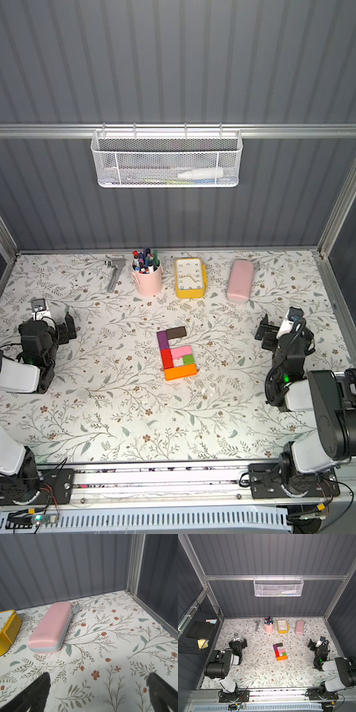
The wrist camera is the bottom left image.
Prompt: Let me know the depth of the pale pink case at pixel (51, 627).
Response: ~26.2 centimetres

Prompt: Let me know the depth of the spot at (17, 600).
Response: ~44.9 centimetres

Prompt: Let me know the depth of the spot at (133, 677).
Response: ~18.7 centimetres

